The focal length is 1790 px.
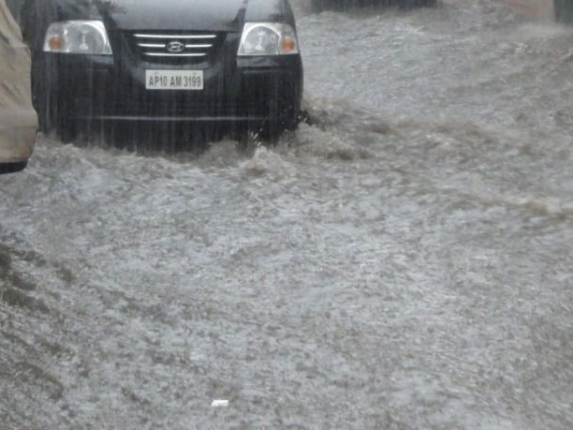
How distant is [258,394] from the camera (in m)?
6.13

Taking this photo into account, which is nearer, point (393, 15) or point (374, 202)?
point (374, 202)

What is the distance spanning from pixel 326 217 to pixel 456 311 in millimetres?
2044

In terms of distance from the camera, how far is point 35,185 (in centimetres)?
967

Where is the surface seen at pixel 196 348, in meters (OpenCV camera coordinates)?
(-0.34, 0.50, 6.71)

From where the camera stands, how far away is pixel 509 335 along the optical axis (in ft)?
22.6

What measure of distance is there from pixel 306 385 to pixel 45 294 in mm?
1572

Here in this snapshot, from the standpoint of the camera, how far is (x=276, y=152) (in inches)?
420

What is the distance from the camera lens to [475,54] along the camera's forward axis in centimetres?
1791

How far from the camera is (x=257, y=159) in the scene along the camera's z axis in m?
10.4

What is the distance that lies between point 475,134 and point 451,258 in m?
3.88

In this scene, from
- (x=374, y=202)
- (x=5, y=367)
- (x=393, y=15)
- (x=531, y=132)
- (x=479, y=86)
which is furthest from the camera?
(x=393, y=15)

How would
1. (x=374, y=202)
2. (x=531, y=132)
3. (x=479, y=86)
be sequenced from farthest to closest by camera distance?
(x=479, y=86) → (x=531, y=132) → (x=374, y=202)

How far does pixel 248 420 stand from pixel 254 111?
16.3 ft

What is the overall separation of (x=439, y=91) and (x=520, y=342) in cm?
841

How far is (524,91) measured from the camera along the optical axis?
1509 cm

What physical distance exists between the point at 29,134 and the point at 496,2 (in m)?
17.7

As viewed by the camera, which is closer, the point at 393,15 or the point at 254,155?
the point at 254,155

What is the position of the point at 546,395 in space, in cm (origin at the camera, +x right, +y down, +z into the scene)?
(89, 62, 610)

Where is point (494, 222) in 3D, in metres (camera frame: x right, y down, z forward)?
(1.07, 0.04, 9.12)

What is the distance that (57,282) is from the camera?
762 cm

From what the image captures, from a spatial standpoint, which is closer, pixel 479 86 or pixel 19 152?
pixel 19 152

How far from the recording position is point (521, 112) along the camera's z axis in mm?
13716
